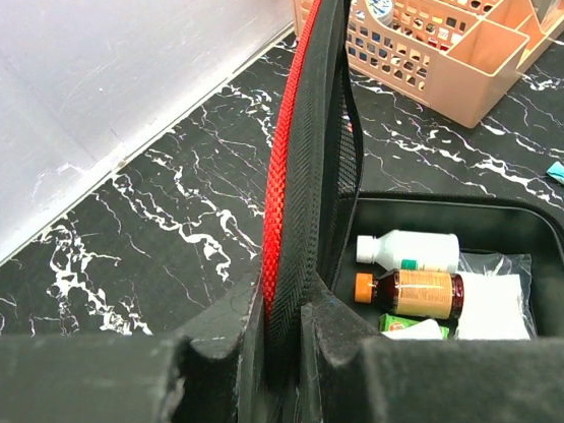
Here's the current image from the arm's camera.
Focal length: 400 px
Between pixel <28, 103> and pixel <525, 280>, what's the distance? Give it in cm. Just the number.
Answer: 57.2
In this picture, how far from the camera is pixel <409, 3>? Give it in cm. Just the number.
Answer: 55.4
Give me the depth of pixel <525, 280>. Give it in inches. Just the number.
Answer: 14.6
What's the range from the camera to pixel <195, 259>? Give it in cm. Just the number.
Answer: 48.2
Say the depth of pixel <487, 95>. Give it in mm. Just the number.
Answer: 473
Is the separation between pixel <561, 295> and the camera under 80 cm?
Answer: yes
